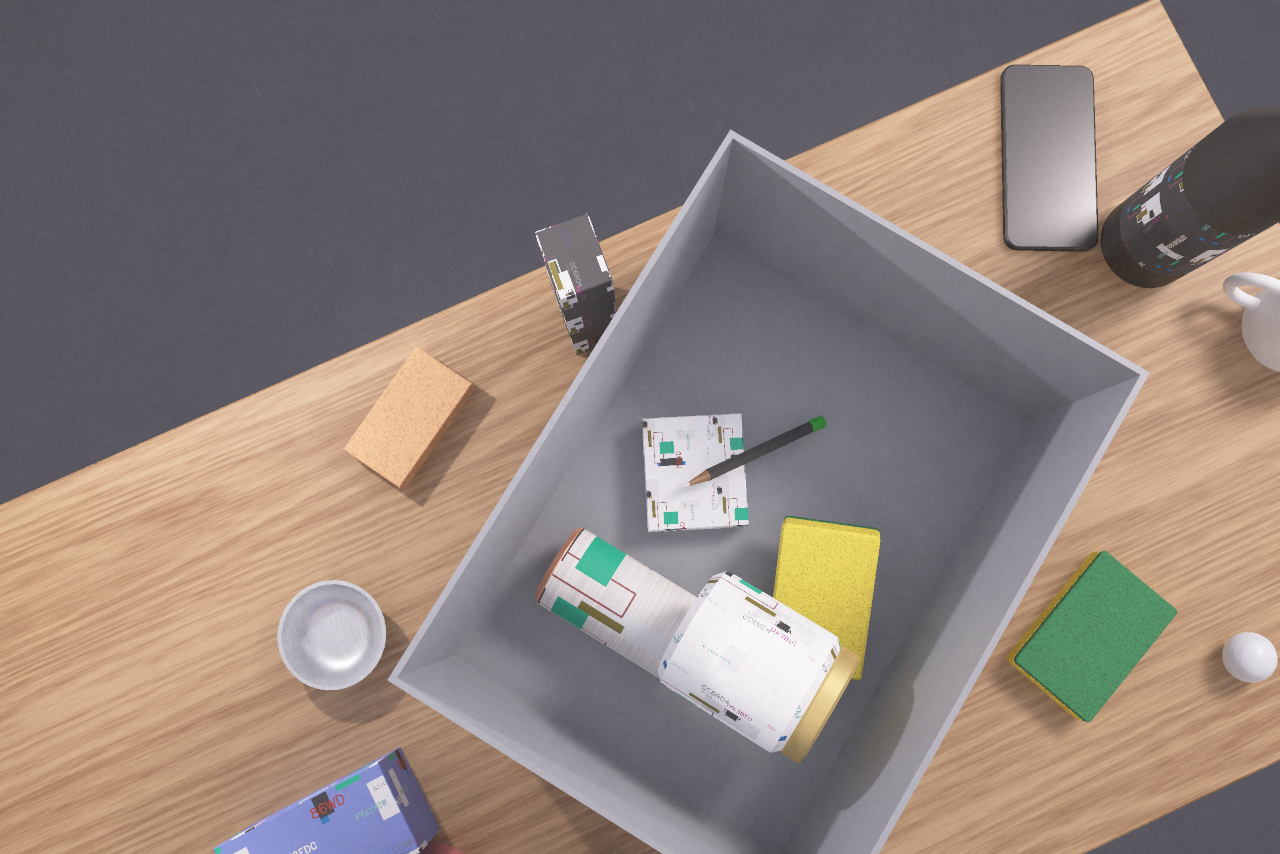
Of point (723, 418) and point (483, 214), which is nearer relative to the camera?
point (723, 418)

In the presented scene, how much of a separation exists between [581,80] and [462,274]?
0.34m

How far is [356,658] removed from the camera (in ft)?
3.05

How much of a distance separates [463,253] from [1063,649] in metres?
1.12

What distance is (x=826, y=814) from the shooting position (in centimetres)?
84.9

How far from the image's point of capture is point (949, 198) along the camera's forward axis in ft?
3.21

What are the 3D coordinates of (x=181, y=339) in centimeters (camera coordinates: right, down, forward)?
(-66.9, -12.8, 174.9)

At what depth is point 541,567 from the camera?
93.9 centimetres

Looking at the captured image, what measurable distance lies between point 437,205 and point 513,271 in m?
0.15

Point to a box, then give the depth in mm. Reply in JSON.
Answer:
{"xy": [348, 817], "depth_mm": 842}

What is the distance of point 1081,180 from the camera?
3.188 feet

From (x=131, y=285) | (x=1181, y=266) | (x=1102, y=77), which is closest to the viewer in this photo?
(x=1181, y=266)

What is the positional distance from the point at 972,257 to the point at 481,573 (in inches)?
18.65

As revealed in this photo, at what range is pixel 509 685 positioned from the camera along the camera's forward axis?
0.93m

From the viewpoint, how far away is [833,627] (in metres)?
0.88

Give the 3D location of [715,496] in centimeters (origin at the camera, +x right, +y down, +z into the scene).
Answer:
(5.8, 5.3, 91.7)

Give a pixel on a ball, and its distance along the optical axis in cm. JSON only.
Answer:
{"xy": [1249, 657], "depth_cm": 89.6}

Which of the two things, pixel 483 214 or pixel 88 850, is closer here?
pixel 88 850

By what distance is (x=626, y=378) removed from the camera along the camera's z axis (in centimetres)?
95.8
